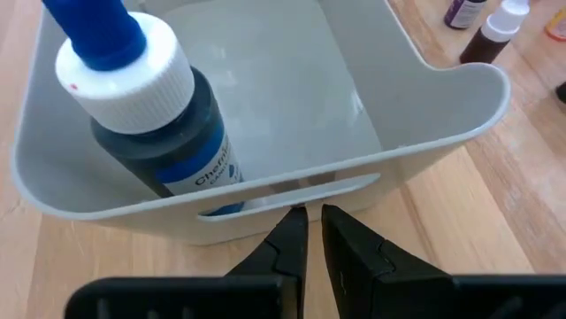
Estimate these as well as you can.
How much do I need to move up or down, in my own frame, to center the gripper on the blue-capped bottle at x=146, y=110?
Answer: Offset is 4.3 centimetres up.
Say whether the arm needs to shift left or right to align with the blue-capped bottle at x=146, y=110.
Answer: Should be left.
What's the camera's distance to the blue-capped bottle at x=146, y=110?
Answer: The camera is 7.3 centimetres from the blue-capped bottle at x=146, y=110.
